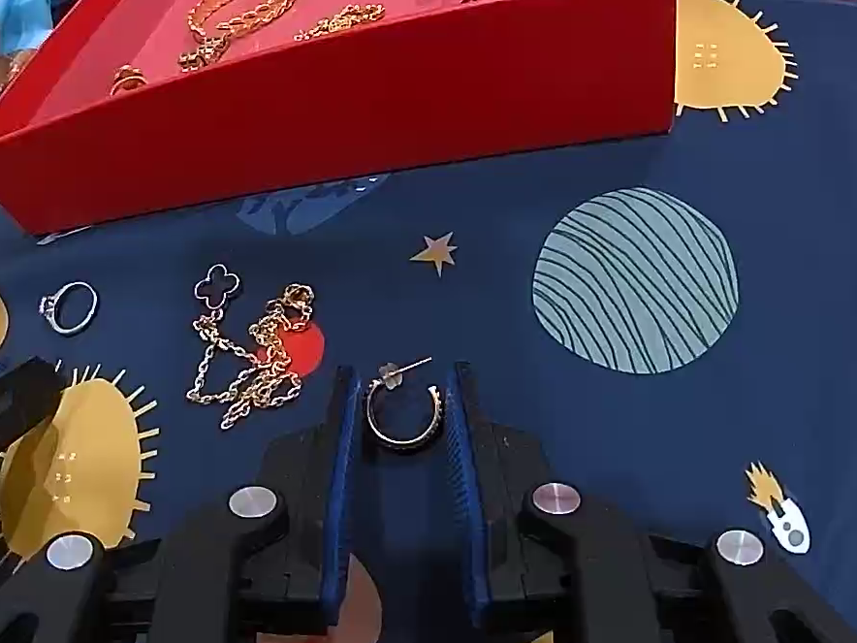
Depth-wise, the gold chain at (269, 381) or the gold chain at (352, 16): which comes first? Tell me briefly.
The closer one is the gold chain at (269, 381).
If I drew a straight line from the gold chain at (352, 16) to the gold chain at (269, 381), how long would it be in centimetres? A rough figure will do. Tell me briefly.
The distance is about 16 centimetres.
